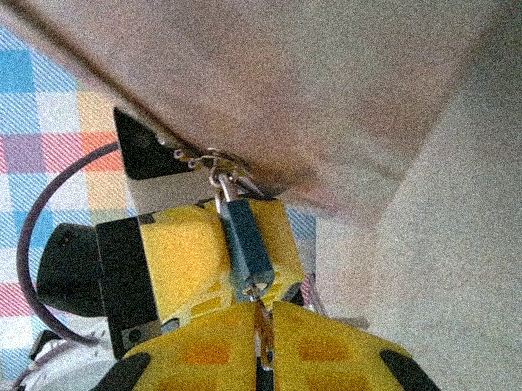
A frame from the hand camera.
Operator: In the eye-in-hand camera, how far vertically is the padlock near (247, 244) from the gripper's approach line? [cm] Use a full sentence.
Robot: To line the gripper up with the padlock near (247, 244) in its own frame, it must move 1.8 centimetres up.
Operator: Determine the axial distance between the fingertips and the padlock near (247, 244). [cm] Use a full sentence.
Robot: Counting only the direction the gripper points, the padlock near (247, 244) is ahead of the jaw tips by 1.0 centimetres.
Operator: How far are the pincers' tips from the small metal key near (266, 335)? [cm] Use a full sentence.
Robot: The distance from the fingertips to the small metal key near (266, 335) is 0.5 centimetres.
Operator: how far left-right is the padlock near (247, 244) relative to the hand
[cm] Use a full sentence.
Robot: To line the gripper up with the padlock near (247, 244), it needs to move 0.4 centimetres left.
